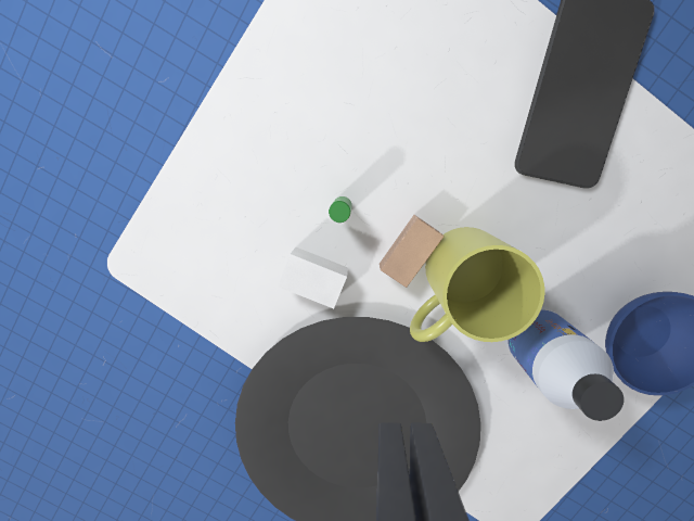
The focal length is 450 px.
distance from camera to the block @ (313, 277)? -> 0.40 m
distance from camera to the bowl @ (654, 343)? -> 0.44 m
distance from camera to the mug @ (479, 288)? -> 0.43 m
distance from camera to the bottle @ (567, 366)? -> 0.34 m
distance from camera to the phone @ (582, 89)? -> 0.39 m
distance from camera to the plate @ (339, 410)? -> 0.46 m
Say the depth of the cylinder @ (341, 210). -> 0.37 m
